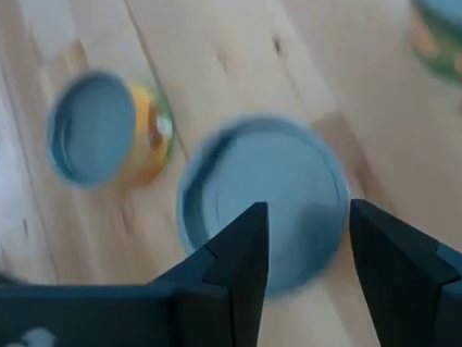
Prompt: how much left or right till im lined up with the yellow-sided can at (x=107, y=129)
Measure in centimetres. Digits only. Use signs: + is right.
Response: -10.4

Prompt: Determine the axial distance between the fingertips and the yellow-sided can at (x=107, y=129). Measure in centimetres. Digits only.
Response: 9.1

